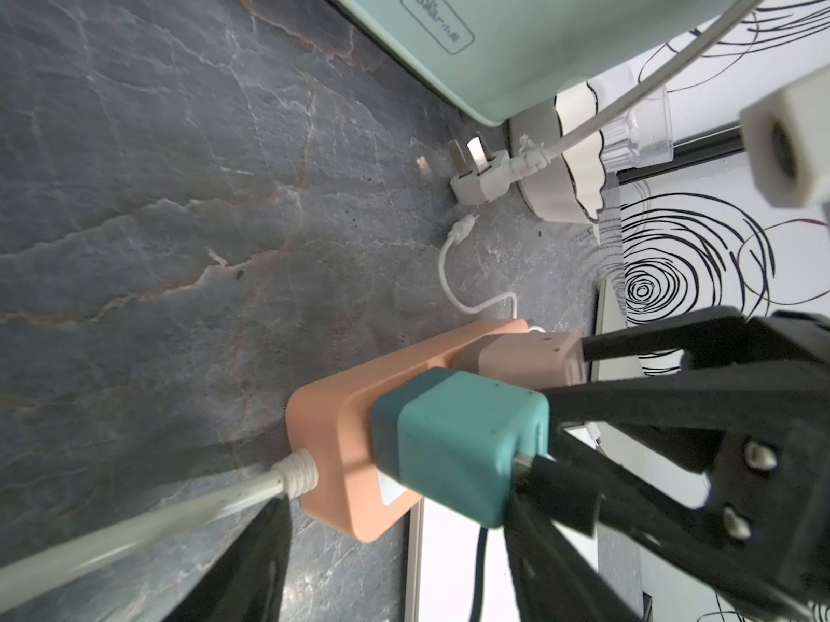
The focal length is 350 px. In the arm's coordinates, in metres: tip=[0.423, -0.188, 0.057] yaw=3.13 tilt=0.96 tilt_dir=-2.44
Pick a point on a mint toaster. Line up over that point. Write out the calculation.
Mint toaster: at (493, 48)
Spot straight below the gripper: (339, 489)
Offset right in the picture: about 0.070 m
Offset up in the picture: about 0.174 m
Picture right, in the arm's axes = (cos(yaw), sin(yaw)) = (cos(3.13), sin(3.13)) = (-1.000, 0.012)
Picture up, in the arm's axes = (-sin(yaw), cos(yaw)) = (-0.012, -1.000)
Move = offset right * picture right + offset up * picture up = 0.070 * (-1.000, 0.012) + 0.174 * (-0.012, -1.000) = (-0.072, -0.173) m
New position = tip + move = (0.423, -0.188) + (-0.072, -0.173) = (0.351, -0.361) m
Distance to move = sqrt((-0.072)^2 + (-0.173)^2) = 0.187 m
Lined up before the move (within 0.02 m)? 0.187 >= 0.02, so no
